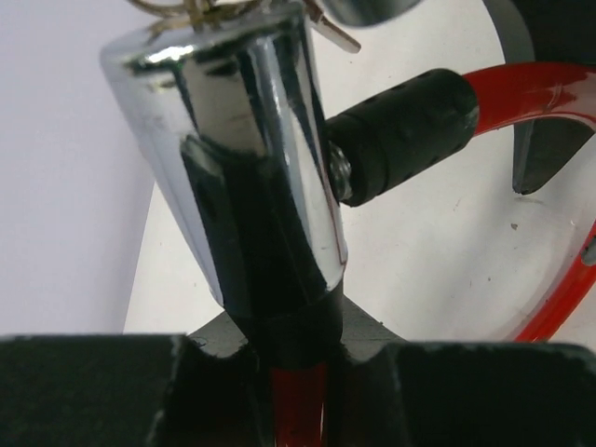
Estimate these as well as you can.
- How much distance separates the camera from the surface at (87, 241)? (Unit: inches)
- 22.3 in
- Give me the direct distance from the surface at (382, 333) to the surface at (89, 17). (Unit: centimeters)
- 52.7 cm
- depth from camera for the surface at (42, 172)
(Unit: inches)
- 19.0 in
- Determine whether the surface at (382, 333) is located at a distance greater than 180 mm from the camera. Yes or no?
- No
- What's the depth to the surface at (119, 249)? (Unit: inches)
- 23.9 in
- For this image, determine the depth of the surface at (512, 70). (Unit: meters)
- 0.077 m
